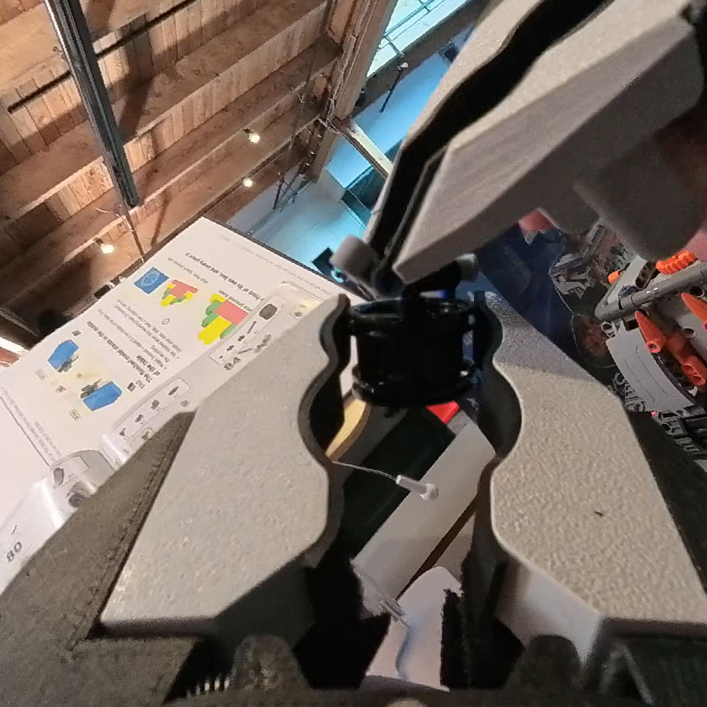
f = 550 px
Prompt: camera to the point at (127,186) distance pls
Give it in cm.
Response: Approximately 486.4 centimeters

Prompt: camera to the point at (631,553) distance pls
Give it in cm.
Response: Approximately 6.6 centimeters

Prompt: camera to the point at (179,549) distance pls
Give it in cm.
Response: Approximately 7.3 centimeters

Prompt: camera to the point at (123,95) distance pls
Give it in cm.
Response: Approximately 459.2 centimeters

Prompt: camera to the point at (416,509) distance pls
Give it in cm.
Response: Approximately 59.8 centimeters

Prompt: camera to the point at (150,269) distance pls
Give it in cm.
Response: Approximately 53.2 centimeters

